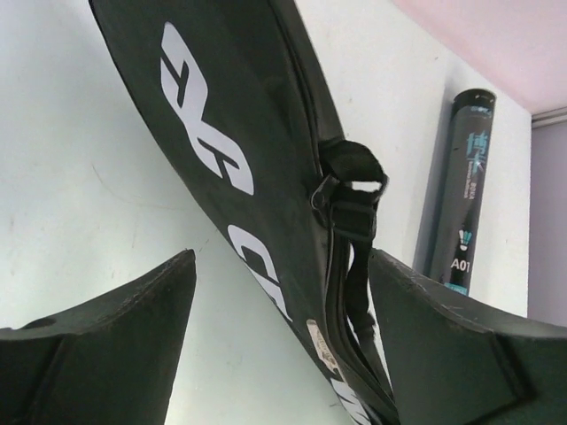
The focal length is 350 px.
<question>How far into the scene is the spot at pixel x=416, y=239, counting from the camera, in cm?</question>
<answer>About 55.1 cm.</answer>
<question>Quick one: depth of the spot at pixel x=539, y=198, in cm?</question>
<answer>About 82.2 cm.</answer>
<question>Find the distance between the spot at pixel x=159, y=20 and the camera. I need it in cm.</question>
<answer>About 18.0 cm.</answer>
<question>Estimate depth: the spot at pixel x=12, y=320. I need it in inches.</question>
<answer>About 10.4 in.</answer>
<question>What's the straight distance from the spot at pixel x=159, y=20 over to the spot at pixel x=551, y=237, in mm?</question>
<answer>About 921 mm.</answer>
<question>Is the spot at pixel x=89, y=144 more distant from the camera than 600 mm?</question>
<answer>No.</answer>
